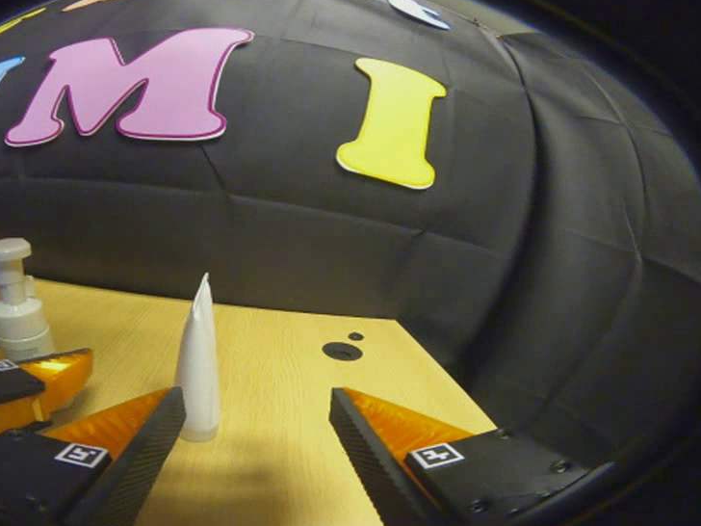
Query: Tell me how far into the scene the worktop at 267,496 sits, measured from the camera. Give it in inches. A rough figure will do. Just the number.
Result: 5
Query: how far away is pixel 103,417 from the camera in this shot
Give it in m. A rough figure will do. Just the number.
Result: 0.07
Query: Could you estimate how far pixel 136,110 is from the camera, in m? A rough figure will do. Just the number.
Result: 0.26
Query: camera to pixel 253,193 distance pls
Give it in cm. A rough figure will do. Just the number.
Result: 39
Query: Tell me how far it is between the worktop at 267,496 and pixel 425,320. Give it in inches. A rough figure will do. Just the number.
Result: 21
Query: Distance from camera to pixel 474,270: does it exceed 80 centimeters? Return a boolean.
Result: false
